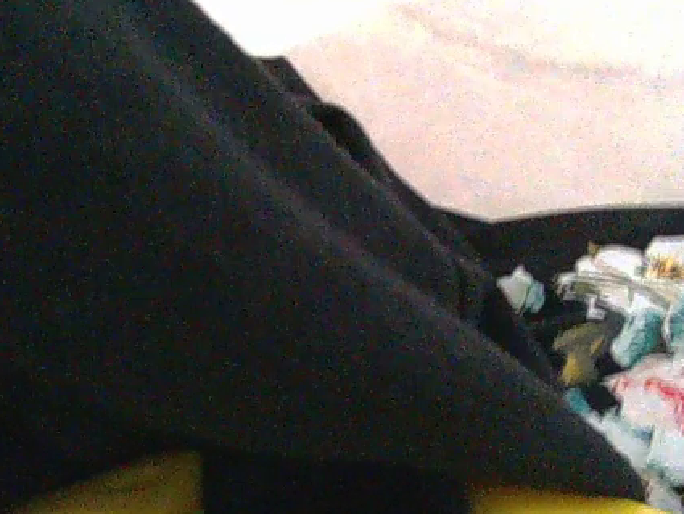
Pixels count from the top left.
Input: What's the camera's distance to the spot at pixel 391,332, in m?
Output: Roughly 0.067 m from the viewpoint.
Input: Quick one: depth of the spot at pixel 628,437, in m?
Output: 0.194 m or so.
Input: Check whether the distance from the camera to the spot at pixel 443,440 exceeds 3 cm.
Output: yes
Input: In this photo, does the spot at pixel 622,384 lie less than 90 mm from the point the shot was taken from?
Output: no
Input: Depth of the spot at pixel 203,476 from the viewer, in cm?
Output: The depth is 8.5 cm.
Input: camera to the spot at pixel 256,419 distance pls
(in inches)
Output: Approximately 2.5 in.
